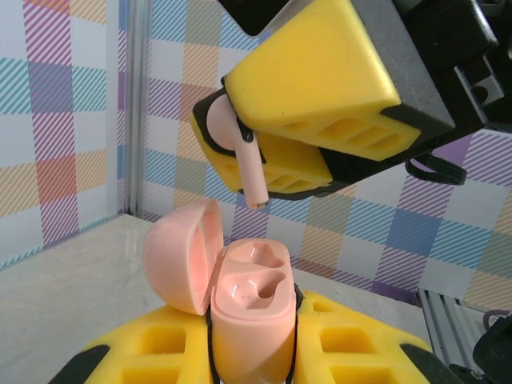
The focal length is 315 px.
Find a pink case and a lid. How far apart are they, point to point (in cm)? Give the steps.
Pink case: at (247, 312), depth: about 6.6 cm
Lid: at (184, 256), depth: about 6.5 cm
Difference in the image plane: about 1.8 cm
Depth difference = 6.6 - 6.5 = 0.1 cm
Distance = sqrt(difference in the image plane^2 + depth difference^2) = sqrt(1.8^2 + 0.1^2) = 1.8 cm
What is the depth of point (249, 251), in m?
0.10
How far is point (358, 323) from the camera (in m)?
0.07
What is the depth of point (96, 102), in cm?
69.0
